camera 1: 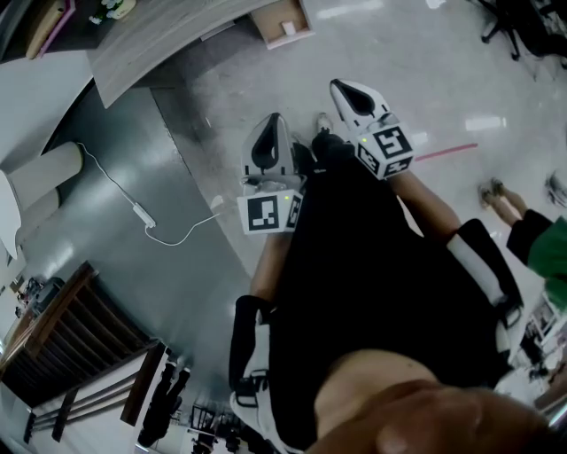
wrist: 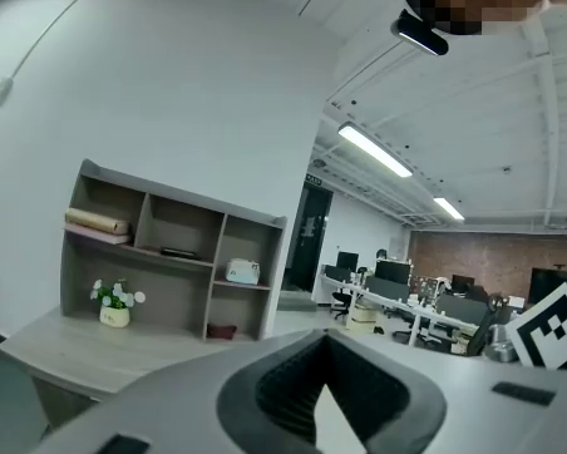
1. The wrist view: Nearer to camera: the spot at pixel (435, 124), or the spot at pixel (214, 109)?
The spot at pixel (214, 109)
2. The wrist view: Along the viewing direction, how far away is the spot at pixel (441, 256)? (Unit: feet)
Around 11.9 ft
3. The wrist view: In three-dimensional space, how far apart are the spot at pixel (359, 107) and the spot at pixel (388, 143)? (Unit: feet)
Around 2.4 ft
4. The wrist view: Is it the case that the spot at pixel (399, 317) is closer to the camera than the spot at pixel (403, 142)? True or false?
False
